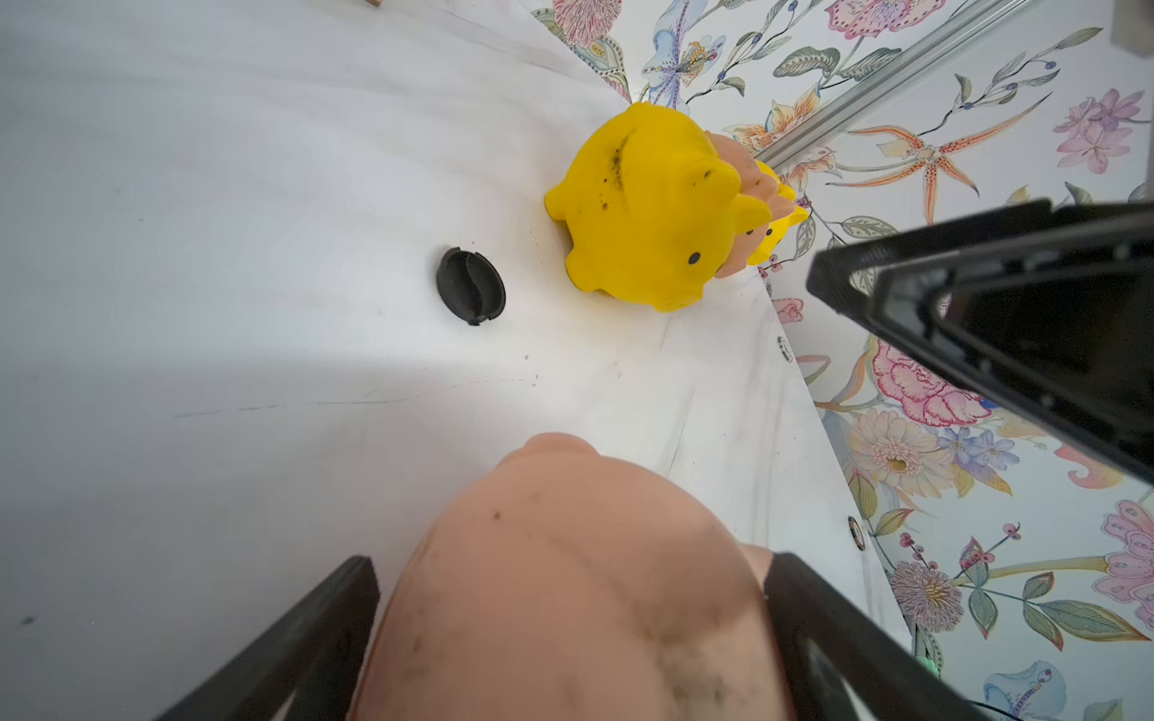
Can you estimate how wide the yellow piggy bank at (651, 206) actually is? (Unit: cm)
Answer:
10.5
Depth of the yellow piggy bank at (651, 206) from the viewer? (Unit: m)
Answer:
0.210
